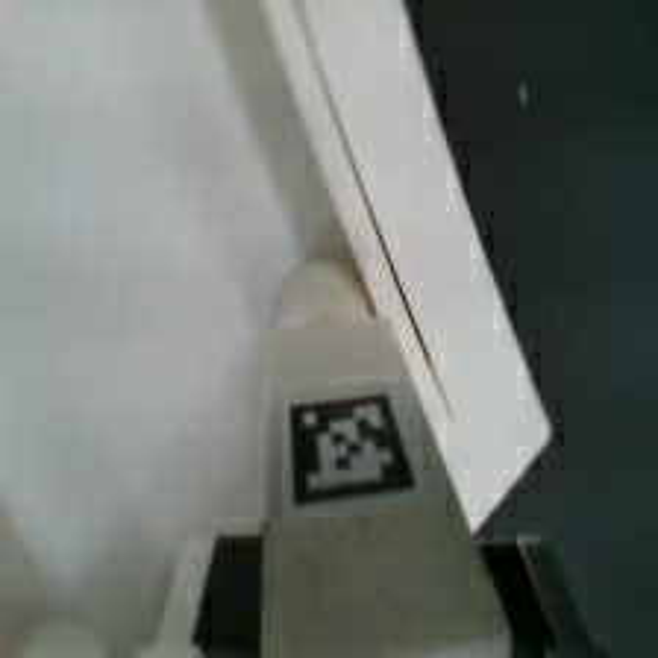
Operator: How much is the distance from the surface at (480,251) to the surface at (480,195)? [mm] Roughly is fine. Answer in a sentence.
Robot: The vector from the surface at (480,251) to the surface at (480,195) has a length of 30 millimetres.
Operator: In three-dimensional space, how far apart are the surface at (635,210) and the surface at (92,565)? [mm] Roughly is fine. Answer in a sentence.
Robot: The distance from the surface at (635,210) to the surface at (92,565) is 189 millimetres.
Operator: How far are the surface at (130,518) and the surface at (133,265) from each other? [mm] Roughly is fine. Answer in a sentence.
Robot: Going straight from the surface at (130,518) to the surface at (133,265) covers 48 millimetres.
Operator: depth of the surface at (480,195)
[mm] Roughly is fine. Answer in a sentence.
Robot: The camera sees the surface at (480,195) at a depth of 146 millimetres.
Operator: depth of the surface at (92,565)
[mm] Roughly is fine. Answer in a sentence.
Robot: The camera is separated from the surface at (92,565) by 155 millimetres.
Operator: How far away does the surface at (480,251) sit from the point where this was shot? [mm] Roughly is fine. Answer in a sentence.
Robot: Relative to the camera, the surface at (480,251) sits at a depth of 119 millimetres.
Operator: Would you say the surface at (130,518) sits under 76 millimetres away from the camera? Return a boolean.
Robot: False
